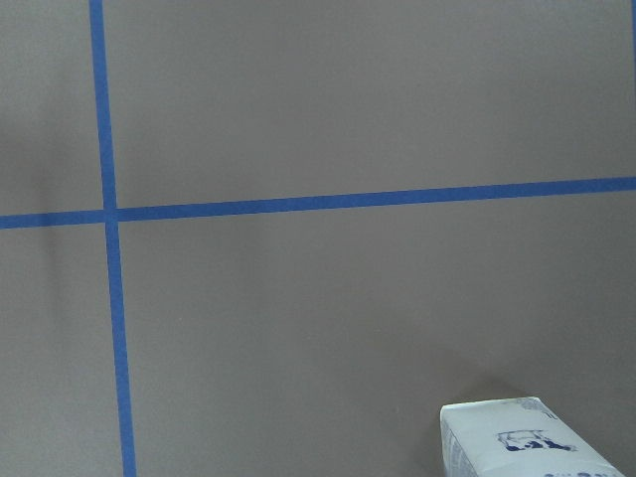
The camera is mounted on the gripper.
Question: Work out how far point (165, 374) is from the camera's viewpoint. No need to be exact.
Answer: 0.35 m.

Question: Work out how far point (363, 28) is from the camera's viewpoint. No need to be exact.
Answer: 0.34 m.

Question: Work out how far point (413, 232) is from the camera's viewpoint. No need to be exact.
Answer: 0.35 m.

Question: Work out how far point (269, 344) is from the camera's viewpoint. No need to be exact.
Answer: 0.35 m.

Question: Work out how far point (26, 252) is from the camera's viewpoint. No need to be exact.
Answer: 0.35 m.

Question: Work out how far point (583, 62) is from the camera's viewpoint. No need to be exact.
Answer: 0.34 m.

